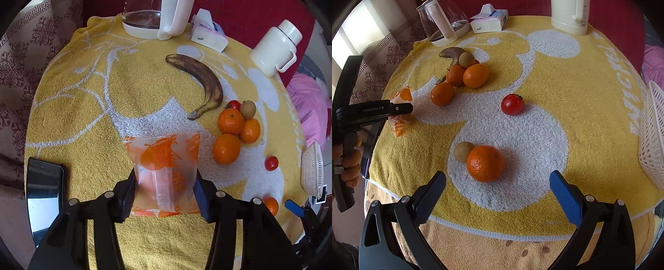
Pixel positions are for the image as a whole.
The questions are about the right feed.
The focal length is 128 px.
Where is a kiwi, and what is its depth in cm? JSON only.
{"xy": [462, 150], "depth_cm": 14.0}
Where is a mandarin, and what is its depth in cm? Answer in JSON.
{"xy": [486, 164], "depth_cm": 11.7}
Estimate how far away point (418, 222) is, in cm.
5.5
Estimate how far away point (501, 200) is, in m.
0.128
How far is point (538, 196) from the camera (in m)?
0.122
